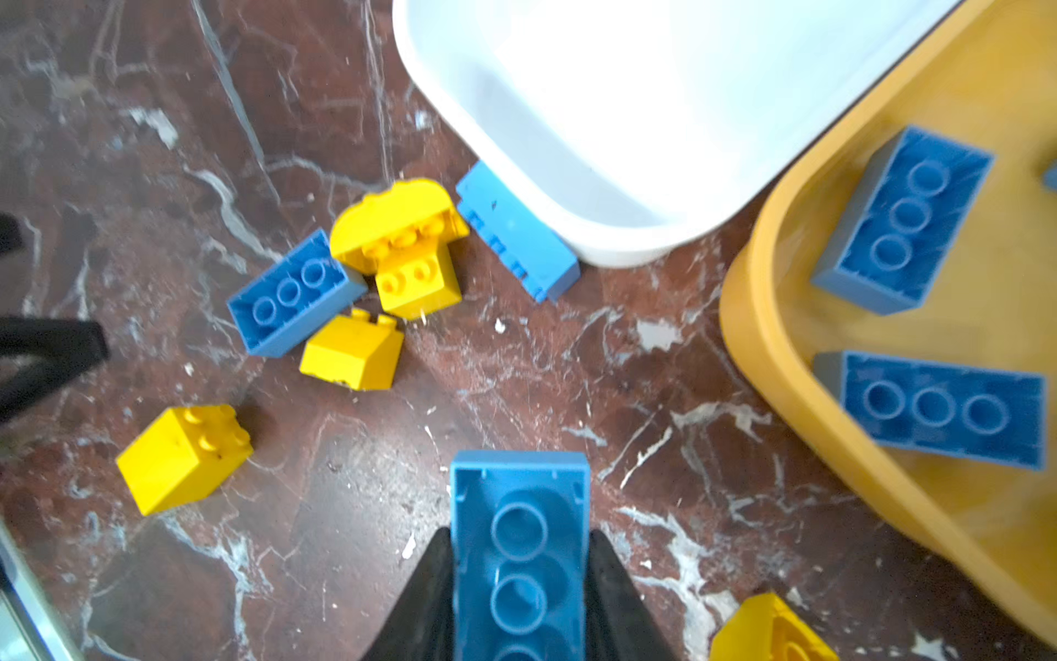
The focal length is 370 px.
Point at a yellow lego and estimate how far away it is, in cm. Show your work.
Pixel: (192, 446)
Endpoints: (160, 415), (208, 495)
Size in the image = √((208 − 160)² + (495 − 415)²) = 93 px
Real size ≈ 4.8 cm
Distance from the camera = focal length × real size ÷ size in the image = 370 × 4.8 ÷ 93 = 19.1 cm
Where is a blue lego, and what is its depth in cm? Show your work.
Pixel: (523, 494)
Endpoints: (454, 555), (587, 555)
Size in the image = 587 − 454 = 133 px
Real size ≈ 3.0 cm
Distance from the camera = focal length × real size ÷ size in the image = 370 × 3.0 ÷ 133 = 8.3 cm
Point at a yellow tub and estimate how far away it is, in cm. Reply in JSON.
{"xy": [952, 88], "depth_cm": 16.6}
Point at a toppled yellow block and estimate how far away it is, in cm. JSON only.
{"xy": [765, 632], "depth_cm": 14.3}
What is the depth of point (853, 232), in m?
0.15
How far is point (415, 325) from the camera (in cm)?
20.3
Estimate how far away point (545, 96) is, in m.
0.20
